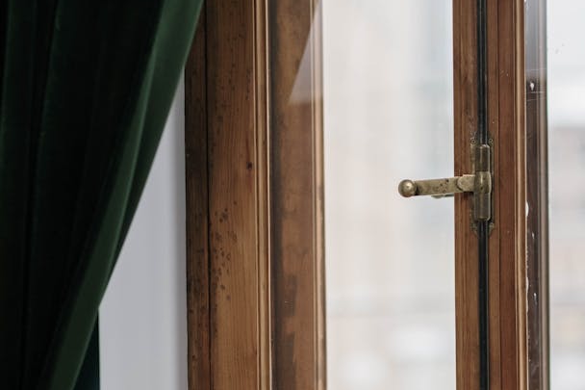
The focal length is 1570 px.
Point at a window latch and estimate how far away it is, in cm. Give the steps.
Pixel: (460, 184)
Edges: (399, 194), (490, 179)
Apparent span = √((490 - 399)² + (194 - 179)²) = 92 px
True span ≈ 9.1 cm
Distance from the camera = focal length × true span / apparent span = 1570 × 9.1 / 92 = 155.3 cm
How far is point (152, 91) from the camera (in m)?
1.424
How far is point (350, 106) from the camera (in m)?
1.598
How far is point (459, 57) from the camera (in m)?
1.563
